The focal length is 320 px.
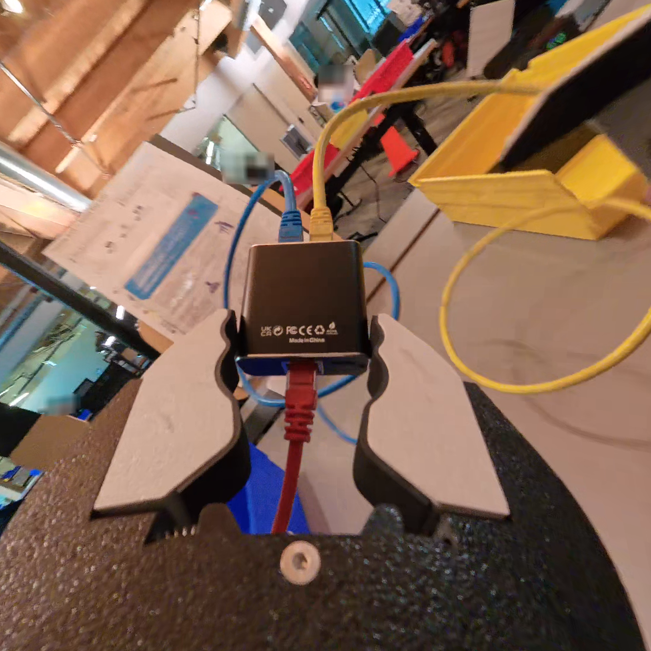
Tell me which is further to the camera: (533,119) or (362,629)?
(533,119)

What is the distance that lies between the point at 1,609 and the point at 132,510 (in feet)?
0.064

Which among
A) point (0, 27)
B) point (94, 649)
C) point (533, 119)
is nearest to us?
point (94, 649)

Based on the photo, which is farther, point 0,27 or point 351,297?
point 0,27

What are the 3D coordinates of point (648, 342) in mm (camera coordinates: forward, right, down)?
(258, 239, 14)

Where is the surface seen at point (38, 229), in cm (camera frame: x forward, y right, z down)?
(408.5, -384.1, -127.6)

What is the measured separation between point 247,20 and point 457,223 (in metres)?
6.626

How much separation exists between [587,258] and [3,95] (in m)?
4.938

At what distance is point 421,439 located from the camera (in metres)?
0.073

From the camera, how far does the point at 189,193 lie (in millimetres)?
577

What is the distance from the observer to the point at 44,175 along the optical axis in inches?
131.67

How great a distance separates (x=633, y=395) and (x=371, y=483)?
268 mm

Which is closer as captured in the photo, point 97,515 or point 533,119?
point 97,515

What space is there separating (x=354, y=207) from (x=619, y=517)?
13.255ft

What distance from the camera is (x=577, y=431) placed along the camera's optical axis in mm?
250

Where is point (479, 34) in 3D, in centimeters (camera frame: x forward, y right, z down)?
(277.6, 119.9, -229.4)

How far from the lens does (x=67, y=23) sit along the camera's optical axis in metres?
3.208

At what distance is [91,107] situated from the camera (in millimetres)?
4307

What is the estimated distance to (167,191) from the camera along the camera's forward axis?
580 millimetres

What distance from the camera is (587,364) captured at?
277 millimetres

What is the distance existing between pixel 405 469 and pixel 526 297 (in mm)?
364

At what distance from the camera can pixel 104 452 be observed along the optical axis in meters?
0.065

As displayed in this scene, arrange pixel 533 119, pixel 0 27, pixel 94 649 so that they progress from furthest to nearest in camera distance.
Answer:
pixel 0 27, pixel 533 119, pixel 94 649
